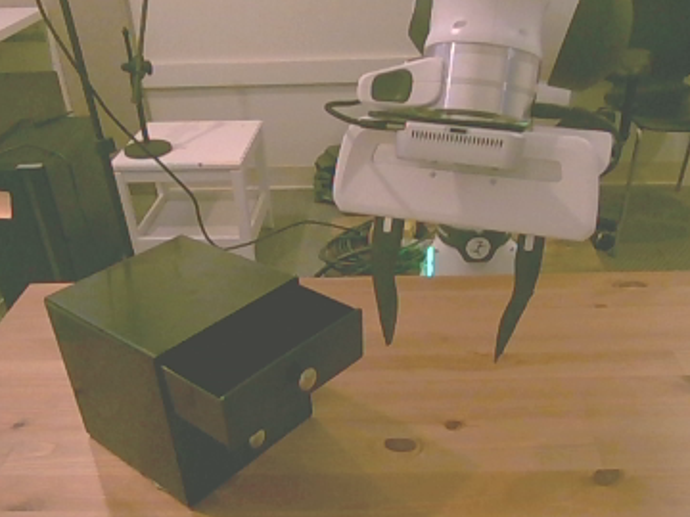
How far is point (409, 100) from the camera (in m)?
0.544
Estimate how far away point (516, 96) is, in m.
0.528
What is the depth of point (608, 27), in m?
0.590
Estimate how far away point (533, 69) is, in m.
0.534
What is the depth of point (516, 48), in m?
0.520
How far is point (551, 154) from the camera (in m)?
0.540
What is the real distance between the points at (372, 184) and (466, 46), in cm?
11.9
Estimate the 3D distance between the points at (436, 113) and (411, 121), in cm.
1.9
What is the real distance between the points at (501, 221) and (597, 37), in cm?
17.7
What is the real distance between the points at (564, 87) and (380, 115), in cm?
18.2
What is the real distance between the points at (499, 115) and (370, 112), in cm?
9.7
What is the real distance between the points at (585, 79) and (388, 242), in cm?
21.7
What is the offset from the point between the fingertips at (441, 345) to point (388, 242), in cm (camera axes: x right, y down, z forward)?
-4.3, -8.1, -1.2
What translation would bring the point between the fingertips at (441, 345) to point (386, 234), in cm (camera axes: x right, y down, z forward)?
-4.5, -8.7, -1.2
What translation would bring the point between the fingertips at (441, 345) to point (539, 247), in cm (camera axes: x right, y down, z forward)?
6.9, -7.3, -4.0
